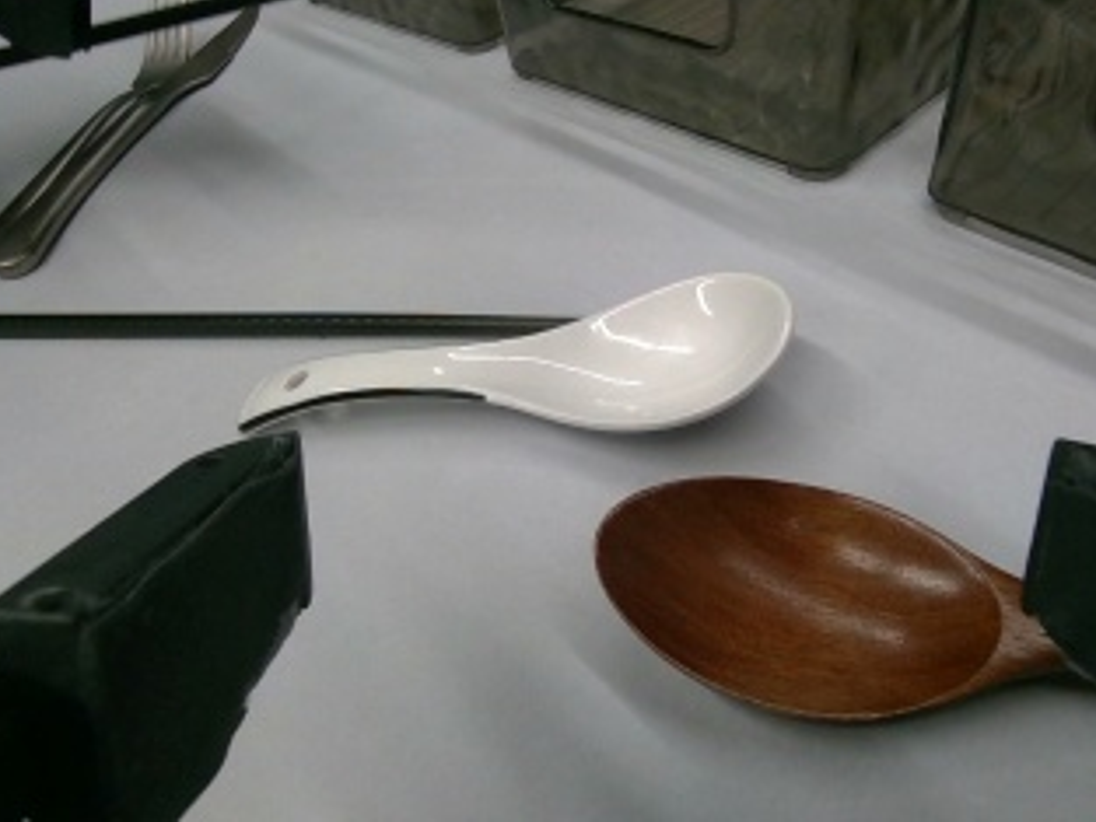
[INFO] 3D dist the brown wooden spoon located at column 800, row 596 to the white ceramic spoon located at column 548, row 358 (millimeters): 77
